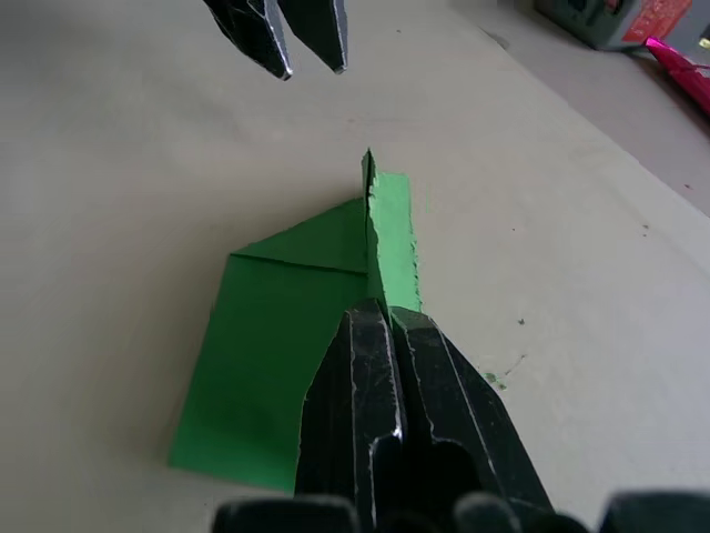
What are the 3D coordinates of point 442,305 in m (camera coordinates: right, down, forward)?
(0.032, 0.016, 0.162)

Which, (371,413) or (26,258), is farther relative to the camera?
(26,258)

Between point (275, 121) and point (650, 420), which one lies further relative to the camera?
point (275, 121)

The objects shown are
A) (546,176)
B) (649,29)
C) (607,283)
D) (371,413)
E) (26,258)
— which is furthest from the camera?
(649,29)

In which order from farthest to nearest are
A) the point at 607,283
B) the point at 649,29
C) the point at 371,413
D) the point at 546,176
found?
the point at 649,29
the point at 546,176
the point at 607,283
the point at 371,413

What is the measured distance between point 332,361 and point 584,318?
0.139 metres

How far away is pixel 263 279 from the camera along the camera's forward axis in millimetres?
153

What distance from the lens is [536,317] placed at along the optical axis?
168mm

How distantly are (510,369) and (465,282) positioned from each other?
0.124ft

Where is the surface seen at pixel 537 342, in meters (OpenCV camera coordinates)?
(0.067, 0.029, 0.160)

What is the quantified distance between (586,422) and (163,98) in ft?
0.745

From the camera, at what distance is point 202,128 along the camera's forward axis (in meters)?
0.203

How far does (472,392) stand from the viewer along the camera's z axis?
67 millimetres

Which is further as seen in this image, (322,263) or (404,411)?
(322,263)

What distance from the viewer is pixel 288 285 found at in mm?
152

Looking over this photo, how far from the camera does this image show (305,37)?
181 millimetres

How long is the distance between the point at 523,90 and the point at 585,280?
7.11 inches

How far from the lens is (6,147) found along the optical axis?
0.554ft

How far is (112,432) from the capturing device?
0.114m

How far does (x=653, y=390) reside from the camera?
158 mm

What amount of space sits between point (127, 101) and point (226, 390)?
0.505 ft

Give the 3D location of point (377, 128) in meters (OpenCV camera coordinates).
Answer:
(0.012, -0.071, 0.229)

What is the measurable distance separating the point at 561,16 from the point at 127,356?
0.475m
